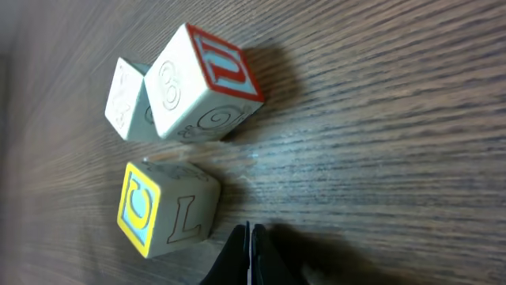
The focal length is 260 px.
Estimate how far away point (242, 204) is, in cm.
10.5
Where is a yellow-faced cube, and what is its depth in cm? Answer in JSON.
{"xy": [171, 191], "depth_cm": 9.3}
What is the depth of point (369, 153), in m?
0.074
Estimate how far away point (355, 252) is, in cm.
7.5
